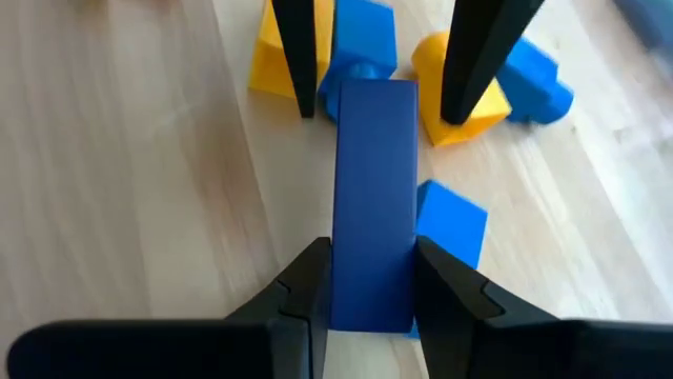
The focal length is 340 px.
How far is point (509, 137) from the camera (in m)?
0.218
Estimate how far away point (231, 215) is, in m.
0.138
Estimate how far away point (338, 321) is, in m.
0.096
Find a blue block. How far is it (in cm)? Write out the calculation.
Pixel: (376, 136)
Opposite edges: (371, 330), (378, 80)
Size in the image = sqrt((378 - 371)^2 + (330 - 80)^2) = 250 px
True size: about 7.4 cm
Depth = focal length * true size / size in the image = 340 * 7.4 / 250 = 10.1 cm
